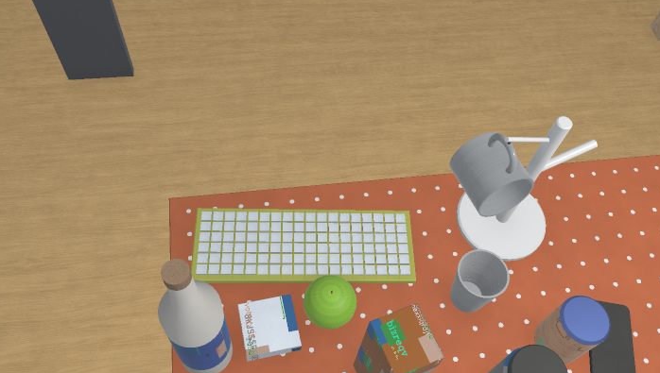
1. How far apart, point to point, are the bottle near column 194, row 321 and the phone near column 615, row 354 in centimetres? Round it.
65 centimetres.
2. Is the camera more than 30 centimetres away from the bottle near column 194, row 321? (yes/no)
Yes.
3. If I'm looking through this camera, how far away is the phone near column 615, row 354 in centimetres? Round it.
93 centimetres.
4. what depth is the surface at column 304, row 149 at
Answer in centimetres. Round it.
218 centimetres.
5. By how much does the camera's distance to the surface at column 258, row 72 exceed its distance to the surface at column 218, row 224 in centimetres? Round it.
136 centimetres.
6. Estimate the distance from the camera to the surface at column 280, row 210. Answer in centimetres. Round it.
102 centimetres.
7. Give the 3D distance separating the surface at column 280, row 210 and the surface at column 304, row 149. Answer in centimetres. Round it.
118 centimetres.
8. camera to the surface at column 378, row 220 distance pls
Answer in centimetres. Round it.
102 centimetres.
